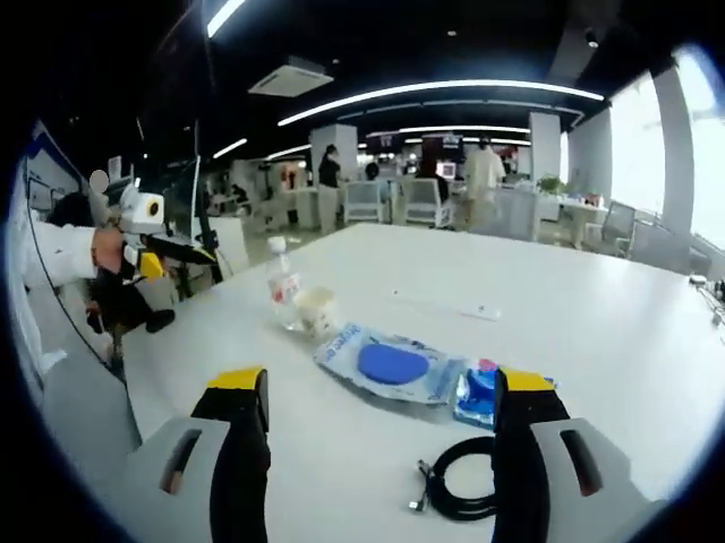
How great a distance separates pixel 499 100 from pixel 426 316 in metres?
5.441

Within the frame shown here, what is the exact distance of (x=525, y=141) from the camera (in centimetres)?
435.2

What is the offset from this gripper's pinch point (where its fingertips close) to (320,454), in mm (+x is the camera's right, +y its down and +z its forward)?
(-75, 162, 76)

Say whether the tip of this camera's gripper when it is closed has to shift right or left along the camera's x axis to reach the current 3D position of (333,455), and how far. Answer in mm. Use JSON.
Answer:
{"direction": "left", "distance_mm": 59}

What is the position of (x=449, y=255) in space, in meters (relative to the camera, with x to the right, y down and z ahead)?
(0.241, -0.030, 0.760)

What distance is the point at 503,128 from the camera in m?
4.438

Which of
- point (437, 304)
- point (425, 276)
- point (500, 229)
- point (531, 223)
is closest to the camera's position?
point (437, 304)

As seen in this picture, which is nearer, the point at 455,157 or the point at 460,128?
the point at 455,157

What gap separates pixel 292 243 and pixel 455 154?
278.3cm

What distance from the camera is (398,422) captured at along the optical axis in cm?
24.6

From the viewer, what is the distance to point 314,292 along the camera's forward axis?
415mm

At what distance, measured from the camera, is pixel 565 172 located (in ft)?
13.014

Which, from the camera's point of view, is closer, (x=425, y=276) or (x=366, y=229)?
(x=425, y=276)

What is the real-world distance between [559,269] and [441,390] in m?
0.620

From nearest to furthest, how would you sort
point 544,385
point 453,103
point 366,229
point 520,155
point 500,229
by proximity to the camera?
point 544,385 → point 366,229 → point 500,229 → point 453,103 → point 520,155

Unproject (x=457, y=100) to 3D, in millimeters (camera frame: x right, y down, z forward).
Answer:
(1754, -3540, 4049)

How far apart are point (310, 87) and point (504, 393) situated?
3870 mm

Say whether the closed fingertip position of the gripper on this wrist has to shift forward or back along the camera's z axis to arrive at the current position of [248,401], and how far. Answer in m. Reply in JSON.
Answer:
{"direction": "back", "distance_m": 0.059}

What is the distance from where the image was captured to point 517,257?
2.309 ft

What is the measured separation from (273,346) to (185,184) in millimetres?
577

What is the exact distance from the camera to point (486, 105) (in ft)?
13.124

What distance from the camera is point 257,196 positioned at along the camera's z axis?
491.2cm

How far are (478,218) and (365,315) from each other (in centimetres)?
132.1

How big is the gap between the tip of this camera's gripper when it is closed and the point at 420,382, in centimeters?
19.2

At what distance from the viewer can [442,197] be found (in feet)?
8.640

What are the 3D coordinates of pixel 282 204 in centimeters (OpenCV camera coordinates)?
(-195.1, -126.6, 466.2)
